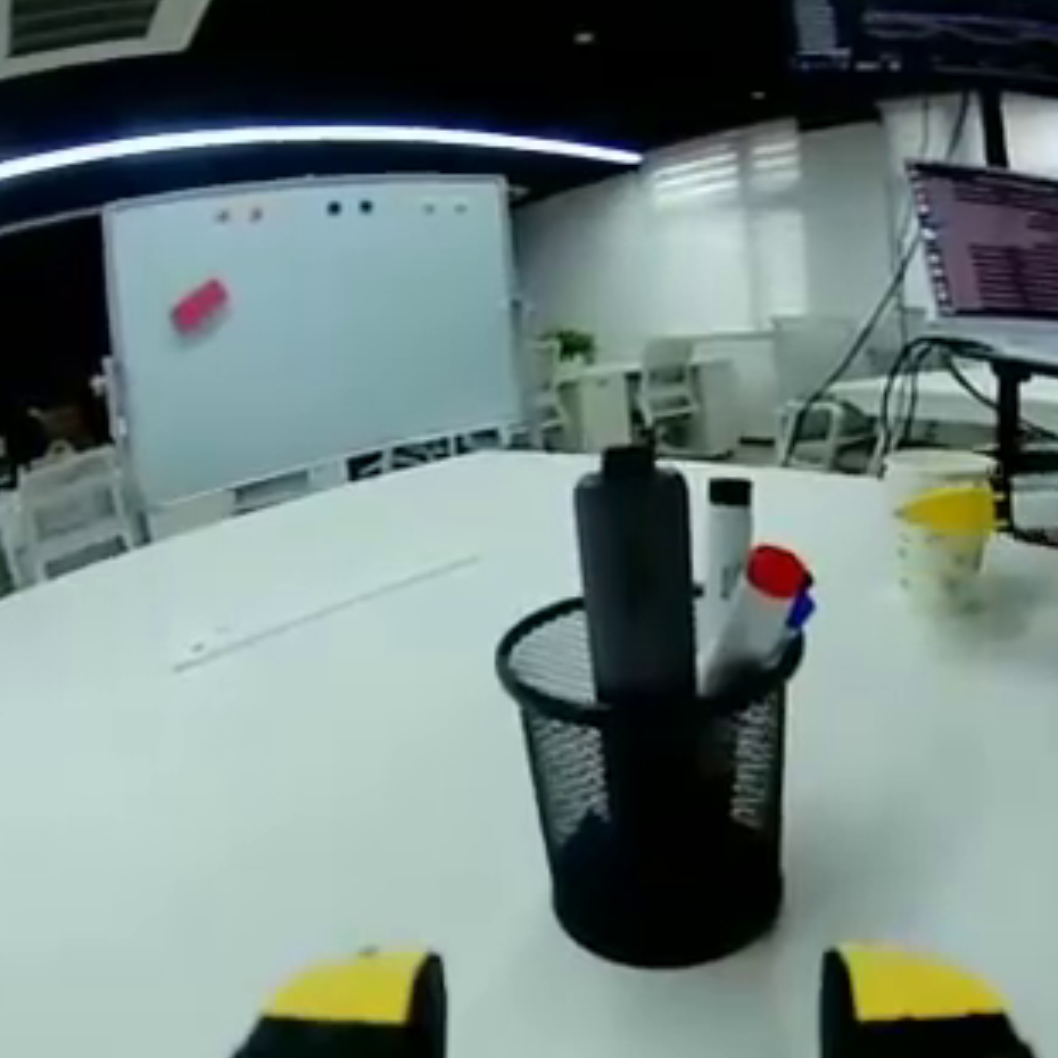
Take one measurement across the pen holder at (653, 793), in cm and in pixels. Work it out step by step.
True size ≈ 7.1 cm
Opposite edges: (531, 776), (779, 796)
Size in the image = √((779 - 531)² + (796 - 776)²) = 249 px
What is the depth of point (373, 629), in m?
0.505
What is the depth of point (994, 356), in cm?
65.6
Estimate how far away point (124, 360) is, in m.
0.992
